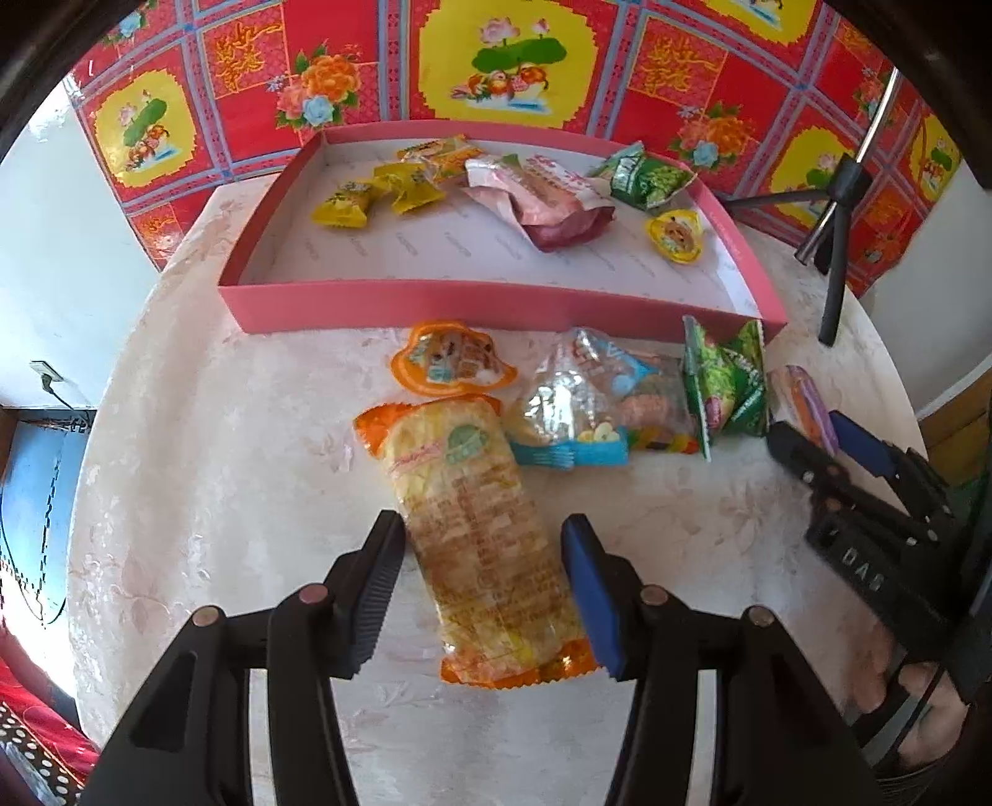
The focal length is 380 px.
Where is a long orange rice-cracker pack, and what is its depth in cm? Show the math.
Location: (472, 515)
Endpoints: (417, 561), (541, 520)
Size in the image = sqrt((541 - 417)^2 + (561 - 520)^2) = 131 px
True size: about 3.8 cm
Depth = focal length * true size / size in the image = 380 * 3.8 / 131 = 11.0 cm
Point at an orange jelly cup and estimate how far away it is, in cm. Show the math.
Location: (453, 360)
Endpoints: (390, 362), (500, 358)
Size in the image = sqrt((500 - 390)^2 + (362 - 358)^2) = 110 px
True size: about 4.1 cm
Depth = focal length * true size / size in the image = 380 * 4.1 / 110 = 14.2 cm
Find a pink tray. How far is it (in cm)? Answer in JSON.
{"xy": [397, 301], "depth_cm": 14.1}
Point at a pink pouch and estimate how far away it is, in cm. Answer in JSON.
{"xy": [546, 199], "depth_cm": 16.2}
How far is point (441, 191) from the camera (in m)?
0.190
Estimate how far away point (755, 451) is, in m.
0.150
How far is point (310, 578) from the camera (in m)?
0.114
